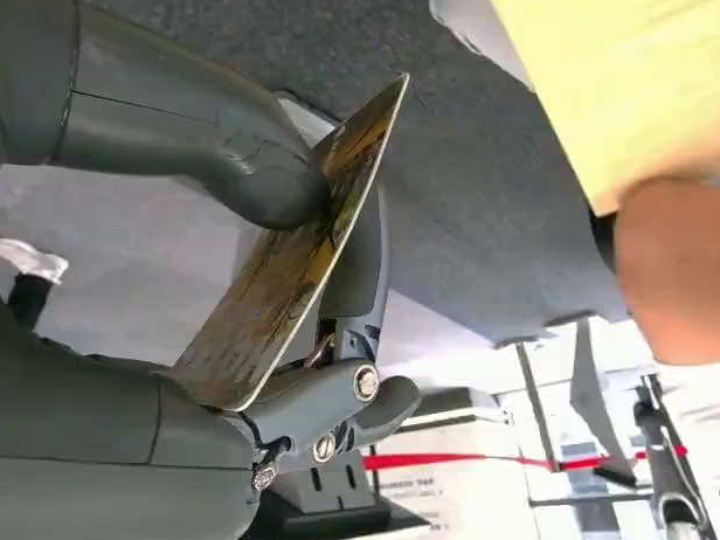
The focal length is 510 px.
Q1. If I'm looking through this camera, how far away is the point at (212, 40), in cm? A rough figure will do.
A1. 106cm

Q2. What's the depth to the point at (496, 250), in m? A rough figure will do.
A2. 2.12m

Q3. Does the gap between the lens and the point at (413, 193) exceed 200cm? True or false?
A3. false

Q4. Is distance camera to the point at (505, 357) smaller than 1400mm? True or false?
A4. false

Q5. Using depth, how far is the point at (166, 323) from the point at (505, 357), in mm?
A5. 2245mm

